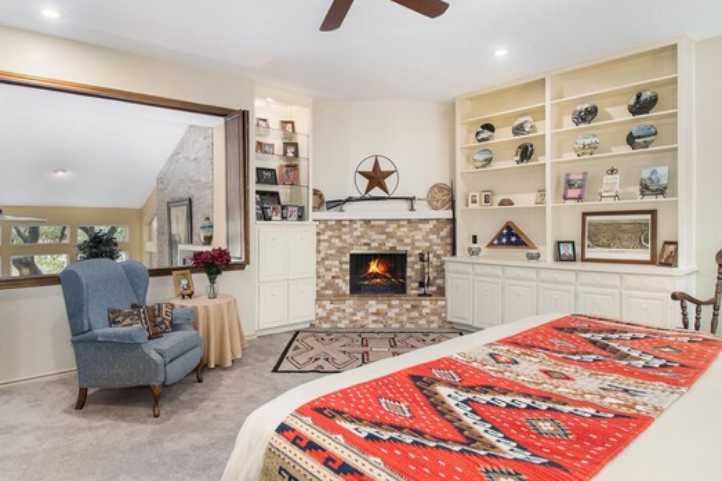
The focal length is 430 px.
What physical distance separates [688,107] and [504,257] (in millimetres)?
2210

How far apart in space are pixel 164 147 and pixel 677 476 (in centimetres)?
454

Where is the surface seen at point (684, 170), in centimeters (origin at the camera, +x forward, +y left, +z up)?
(380, -274, 60)

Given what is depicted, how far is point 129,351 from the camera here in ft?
9.05

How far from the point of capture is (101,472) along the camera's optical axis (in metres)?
2.13

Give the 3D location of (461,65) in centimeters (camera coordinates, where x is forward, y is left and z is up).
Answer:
(429, -100, 176)

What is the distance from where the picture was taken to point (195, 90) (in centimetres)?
418

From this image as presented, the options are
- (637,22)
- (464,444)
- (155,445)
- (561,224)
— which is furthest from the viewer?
(561,224)

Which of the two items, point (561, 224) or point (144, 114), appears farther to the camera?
point (561, 224)

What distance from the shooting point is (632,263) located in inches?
165

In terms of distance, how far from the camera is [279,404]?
1291mm

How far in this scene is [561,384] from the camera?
1499mm

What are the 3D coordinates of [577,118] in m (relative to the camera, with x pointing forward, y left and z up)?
(4.44, -2.19, 1.25)

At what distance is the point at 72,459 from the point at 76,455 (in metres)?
0.04

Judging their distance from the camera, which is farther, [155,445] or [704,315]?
[704,315]

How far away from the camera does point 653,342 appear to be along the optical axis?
2.02 metres

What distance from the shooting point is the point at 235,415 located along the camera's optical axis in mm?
2799

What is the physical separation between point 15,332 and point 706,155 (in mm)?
5908

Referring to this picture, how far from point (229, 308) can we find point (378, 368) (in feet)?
8.27

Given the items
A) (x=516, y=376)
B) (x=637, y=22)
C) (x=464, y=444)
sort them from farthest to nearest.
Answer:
1. (x=637, y=22)
2. (x=516, y=376)
3. (x=464, y=444)

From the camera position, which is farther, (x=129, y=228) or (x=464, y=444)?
(x=129, y=228)

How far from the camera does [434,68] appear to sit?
4.35m

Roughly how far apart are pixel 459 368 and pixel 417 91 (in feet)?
13.8
